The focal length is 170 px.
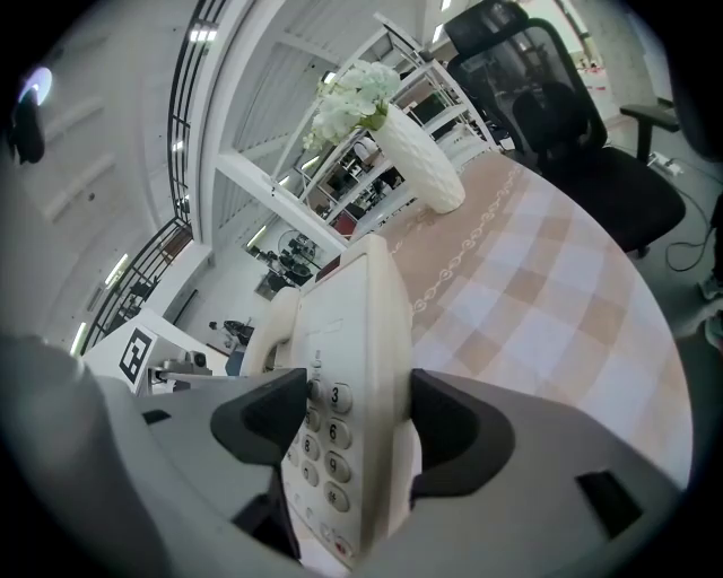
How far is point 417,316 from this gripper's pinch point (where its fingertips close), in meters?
0.119

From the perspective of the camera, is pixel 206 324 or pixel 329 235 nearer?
pixel 329 235

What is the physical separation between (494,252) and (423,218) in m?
0.188

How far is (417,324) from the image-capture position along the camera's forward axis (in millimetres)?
190

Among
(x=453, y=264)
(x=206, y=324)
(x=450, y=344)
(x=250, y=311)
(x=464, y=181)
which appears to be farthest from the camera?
(x=250, y=311)

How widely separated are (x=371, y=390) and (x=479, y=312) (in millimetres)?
131

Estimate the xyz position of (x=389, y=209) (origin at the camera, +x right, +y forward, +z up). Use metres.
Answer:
(0.334, 1.789, 0.861)

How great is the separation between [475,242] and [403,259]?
12.3 cm

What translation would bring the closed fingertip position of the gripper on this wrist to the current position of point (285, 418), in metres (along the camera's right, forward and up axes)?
(-0.028, -0.041, -0.010)

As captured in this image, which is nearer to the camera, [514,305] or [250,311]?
[514,305]

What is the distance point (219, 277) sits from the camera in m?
3.789

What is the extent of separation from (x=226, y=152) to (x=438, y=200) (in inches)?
100.56

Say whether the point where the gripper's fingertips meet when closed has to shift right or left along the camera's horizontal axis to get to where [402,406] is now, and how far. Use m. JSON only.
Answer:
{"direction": "right", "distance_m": 0.028}

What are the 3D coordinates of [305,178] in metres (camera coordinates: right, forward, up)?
(-0.748, 2.098, 1.508)

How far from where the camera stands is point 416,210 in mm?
353

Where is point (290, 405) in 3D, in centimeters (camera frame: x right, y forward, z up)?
(-3.3, 7.0, -5.9)

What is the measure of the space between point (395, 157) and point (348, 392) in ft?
0.935

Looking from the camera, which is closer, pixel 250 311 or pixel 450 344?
pixel 450 344

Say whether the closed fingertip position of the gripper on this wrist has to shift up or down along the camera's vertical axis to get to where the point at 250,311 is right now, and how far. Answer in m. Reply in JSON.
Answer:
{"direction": "down", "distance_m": 0.609}

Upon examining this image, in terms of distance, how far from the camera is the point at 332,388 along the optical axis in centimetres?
8.2

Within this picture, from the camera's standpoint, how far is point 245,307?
4087 mm

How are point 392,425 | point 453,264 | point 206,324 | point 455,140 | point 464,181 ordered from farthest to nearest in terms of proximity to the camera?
point 206,324
point 455,140
point 464,181
point 453,264
point 392,425

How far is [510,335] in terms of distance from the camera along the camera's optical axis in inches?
4.20

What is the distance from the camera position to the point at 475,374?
113mm

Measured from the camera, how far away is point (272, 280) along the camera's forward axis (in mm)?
4275

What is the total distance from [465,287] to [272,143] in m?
4.107

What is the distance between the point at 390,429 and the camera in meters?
0.063
